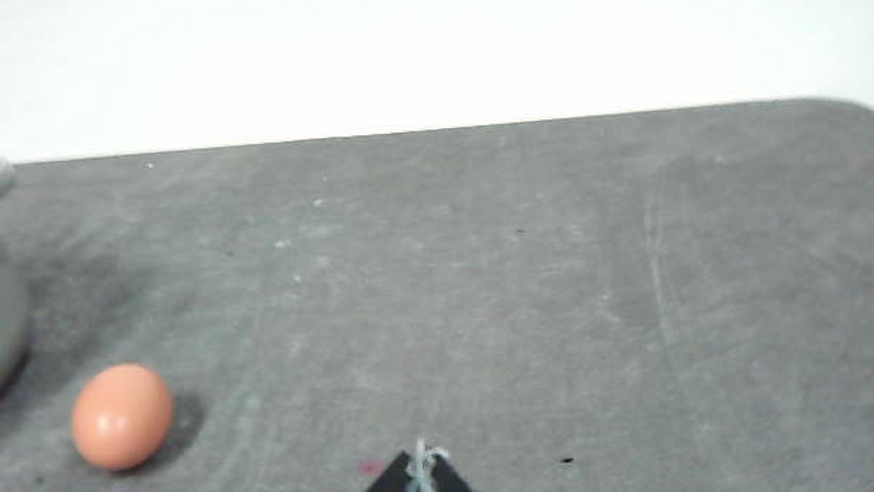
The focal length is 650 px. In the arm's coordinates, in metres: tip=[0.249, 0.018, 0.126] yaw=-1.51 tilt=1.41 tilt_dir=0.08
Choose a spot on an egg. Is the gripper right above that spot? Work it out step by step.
Egg: at (121, 415)
Where the gripper would land: below the image
Error right in the image ~ -0.140 m
Error up in the image ~ 0.131 m
Image right, in the arm's axes = (cos(yaw), sin(yaw)) = (cos(-1.51), sin(-1.51)) = (0.061, -0.998)
Image up, in the arm's axes = (-sin(yaw), cos(yaw)) = (0.998, 0.061)
Move = error right * image right + error up * image up = -0.140 * (0.061, -0.998) + 0.131 * (0.998, 0.061) = (0.122, 0.148) m
New position = tip + move = (0.249, 0.018) + (0.122, 0.148) = (0.371, 0.166) m
Length of the move = sqrt(0.122**2 + 0.148**2) = 0.192 m
Lined up (within 0.02 m)? 0.192 >= 0.02, so no
